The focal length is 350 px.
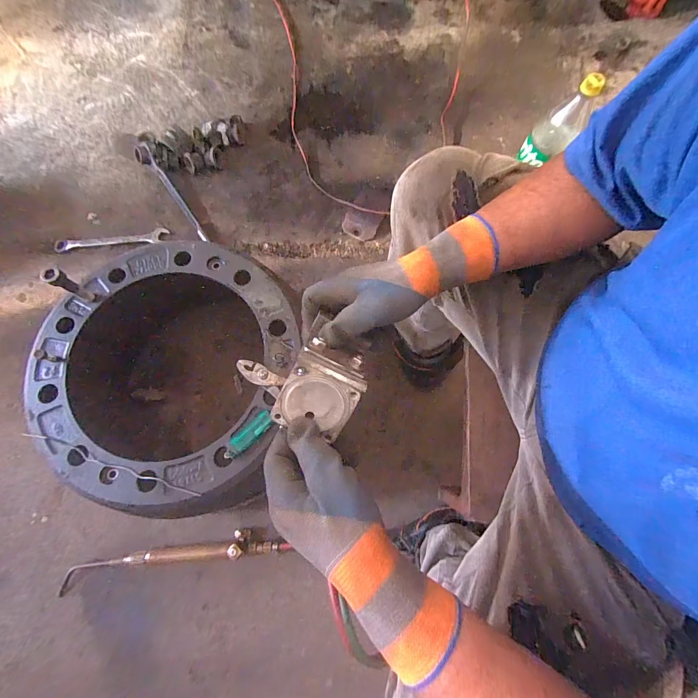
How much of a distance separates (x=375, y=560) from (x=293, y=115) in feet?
3.587

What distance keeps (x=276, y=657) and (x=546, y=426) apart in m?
0.651

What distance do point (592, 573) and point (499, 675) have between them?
15.7 cm

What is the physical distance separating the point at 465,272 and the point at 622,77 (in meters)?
1.223

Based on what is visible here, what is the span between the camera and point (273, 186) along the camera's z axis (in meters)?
0.907

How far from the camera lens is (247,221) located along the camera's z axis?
34.26 inches

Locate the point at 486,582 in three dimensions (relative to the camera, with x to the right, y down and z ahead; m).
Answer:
(0.126, 0.214, 0.322)

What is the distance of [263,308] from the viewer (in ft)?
1.757

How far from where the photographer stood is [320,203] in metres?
0.901

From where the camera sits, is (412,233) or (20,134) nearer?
(412,233)

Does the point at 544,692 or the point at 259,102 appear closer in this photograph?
the point at 544,692

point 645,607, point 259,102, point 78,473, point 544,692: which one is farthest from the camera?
point 259,102

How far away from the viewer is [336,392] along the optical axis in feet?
0.966

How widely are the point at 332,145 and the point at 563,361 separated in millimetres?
870

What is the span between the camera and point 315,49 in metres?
1.064

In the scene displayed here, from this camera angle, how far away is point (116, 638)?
2.017 feet

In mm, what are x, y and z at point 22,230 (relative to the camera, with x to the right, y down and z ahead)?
(-787, -286, 850)

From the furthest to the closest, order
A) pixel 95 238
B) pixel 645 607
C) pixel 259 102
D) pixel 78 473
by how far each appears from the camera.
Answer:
pixel 259 102, pixel 95 238, pixel 78 473, pixel 645 607

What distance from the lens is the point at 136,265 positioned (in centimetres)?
55.4

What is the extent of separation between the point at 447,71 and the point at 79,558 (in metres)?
1.483

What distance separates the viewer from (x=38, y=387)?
19.45 inches

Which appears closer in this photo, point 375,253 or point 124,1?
point 375,253

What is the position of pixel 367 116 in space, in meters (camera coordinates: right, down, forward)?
(0.051, -0.644, 0.974)
